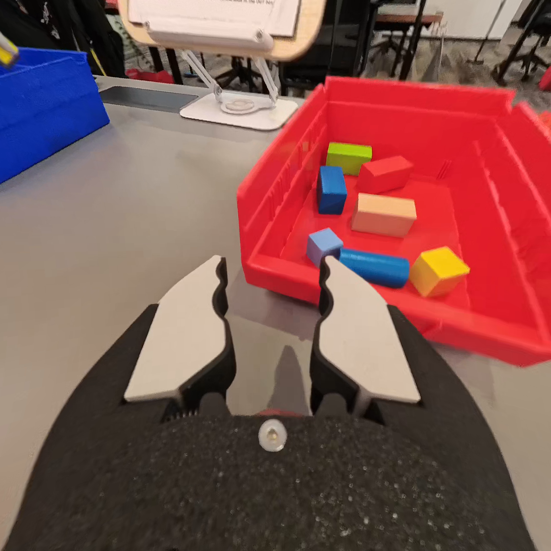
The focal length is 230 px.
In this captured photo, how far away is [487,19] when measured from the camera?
3927 mm

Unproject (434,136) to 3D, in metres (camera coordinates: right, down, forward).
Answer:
(0.210, -0.184, 0.305)

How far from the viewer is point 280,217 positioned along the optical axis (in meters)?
0.222

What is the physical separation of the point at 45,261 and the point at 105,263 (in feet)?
0.210

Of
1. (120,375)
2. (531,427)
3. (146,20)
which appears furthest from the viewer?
(146,20)

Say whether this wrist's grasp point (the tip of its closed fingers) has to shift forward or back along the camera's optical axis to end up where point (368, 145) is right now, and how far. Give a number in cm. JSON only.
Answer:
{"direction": "forward", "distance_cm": 19.4}

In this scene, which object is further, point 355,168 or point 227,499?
point 355,168

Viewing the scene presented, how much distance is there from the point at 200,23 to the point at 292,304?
1.475 ft

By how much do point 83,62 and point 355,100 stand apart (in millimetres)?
455

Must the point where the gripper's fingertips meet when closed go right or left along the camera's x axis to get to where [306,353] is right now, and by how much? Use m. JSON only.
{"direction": "right", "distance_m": 0.025}

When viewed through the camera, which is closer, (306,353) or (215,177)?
(306,353)

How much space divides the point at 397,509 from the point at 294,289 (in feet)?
0.461

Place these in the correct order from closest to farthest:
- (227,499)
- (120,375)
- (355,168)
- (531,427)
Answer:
(227,499) < (120,375) < (531,427) < (355,168)

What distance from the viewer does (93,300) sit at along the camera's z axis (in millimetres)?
217

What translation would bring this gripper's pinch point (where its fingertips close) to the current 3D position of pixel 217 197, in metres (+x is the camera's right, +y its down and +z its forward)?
(-0.078, -0.097, 0.173)

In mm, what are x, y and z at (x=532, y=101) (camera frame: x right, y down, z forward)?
(2772, -1877, 2497)

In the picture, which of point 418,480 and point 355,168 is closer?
point 418,480

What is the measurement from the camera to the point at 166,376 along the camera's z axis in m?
0.065

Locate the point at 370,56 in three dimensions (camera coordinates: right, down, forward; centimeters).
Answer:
(147.5, -337.8, 357.4)

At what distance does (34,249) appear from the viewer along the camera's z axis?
0.840ft

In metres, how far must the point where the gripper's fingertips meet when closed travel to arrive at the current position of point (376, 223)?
0.168

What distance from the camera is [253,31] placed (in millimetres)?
324

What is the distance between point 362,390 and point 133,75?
3.109m

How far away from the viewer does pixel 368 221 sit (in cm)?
25.8

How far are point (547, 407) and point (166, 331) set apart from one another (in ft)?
0.840

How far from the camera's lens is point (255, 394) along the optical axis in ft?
0.555

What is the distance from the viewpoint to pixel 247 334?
197mm
